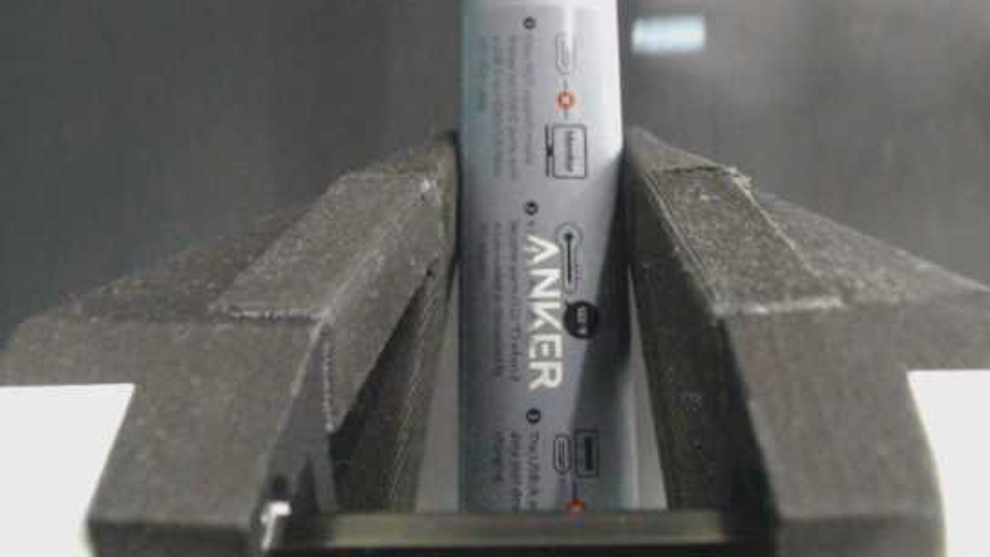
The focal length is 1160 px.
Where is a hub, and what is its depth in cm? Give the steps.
Location: (543, 194)
Edge pixels: (462, 187), (619, 182)
Apparent span = √((619 - 462)² + (187 - 182)²) = 157 px
Physical span ≈ 2.0 cm
Distance from the camera = focal length × physical span / apparent span = 1160 × 2.0 / 157 = 14.8 cm
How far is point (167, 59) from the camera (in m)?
0.291
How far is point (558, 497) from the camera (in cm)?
13.7
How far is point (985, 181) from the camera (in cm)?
29.5
